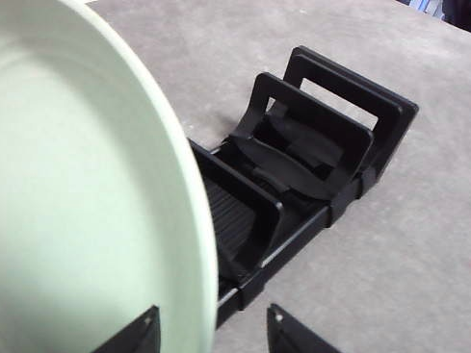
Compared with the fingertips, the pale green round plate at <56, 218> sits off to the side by 6.7 centimeters to the left.
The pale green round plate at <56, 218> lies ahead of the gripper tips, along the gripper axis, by 6.1 centimeters.
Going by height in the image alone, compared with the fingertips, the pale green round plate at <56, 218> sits higher.
